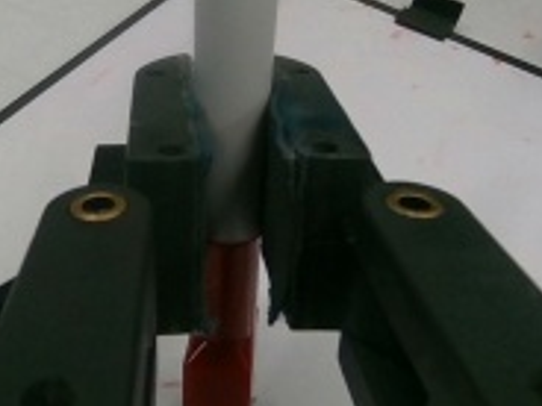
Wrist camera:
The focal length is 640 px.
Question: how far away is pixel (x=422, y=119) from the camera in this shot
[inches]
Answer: 7.1 in from the camera.

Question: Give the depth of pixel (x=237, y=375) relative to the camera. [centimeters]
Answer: Roughly 10.1 cm.

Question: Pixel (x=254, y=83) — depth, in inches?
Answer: It's roughly 3.6 in from the lens.

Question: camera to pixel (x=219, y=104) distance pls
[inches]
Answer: Looks like 3.6 in.

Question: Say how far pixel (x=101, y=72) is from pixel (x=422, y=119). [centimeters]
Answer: roughly 9.0 cm

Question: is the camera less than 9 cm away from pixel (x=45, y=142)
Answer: No

